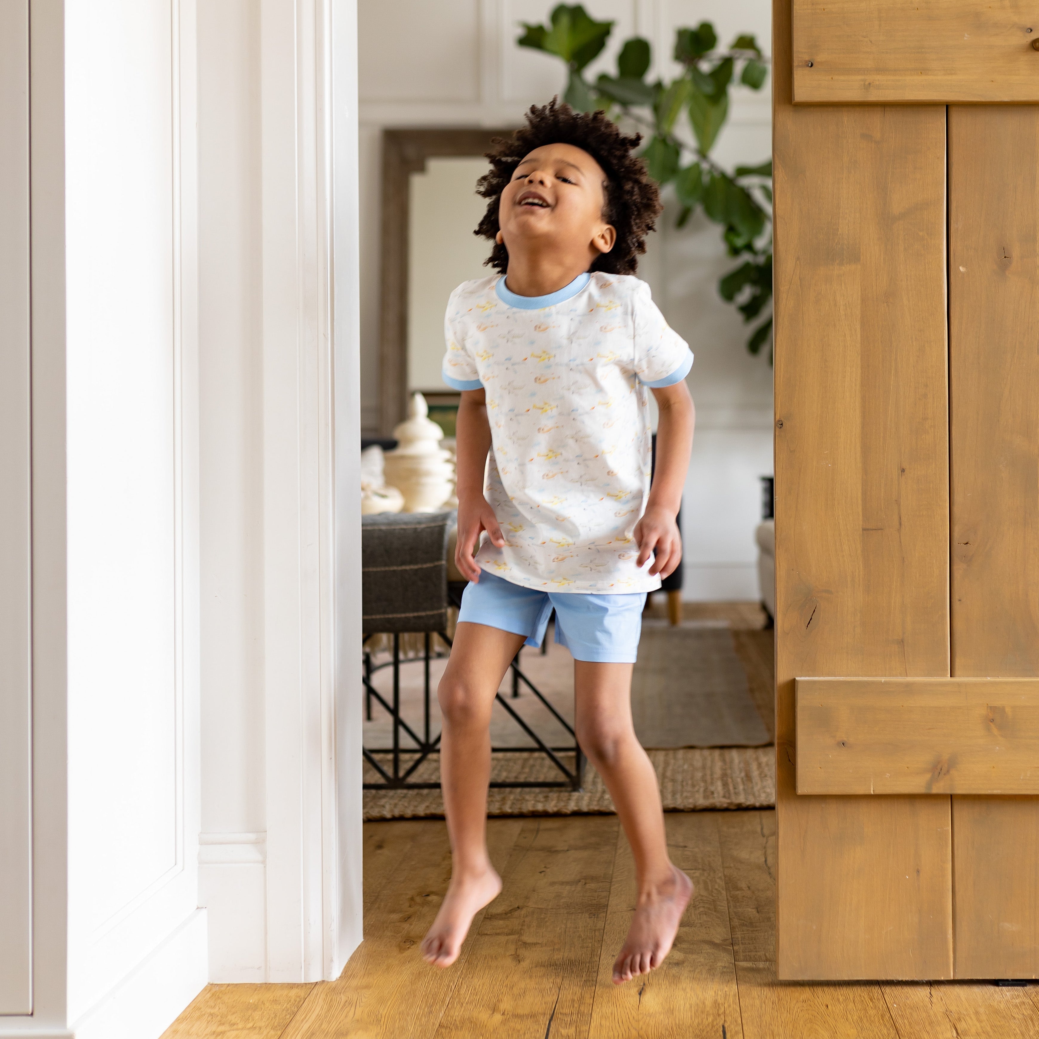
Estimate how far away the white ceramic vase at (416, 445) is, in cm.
225.8
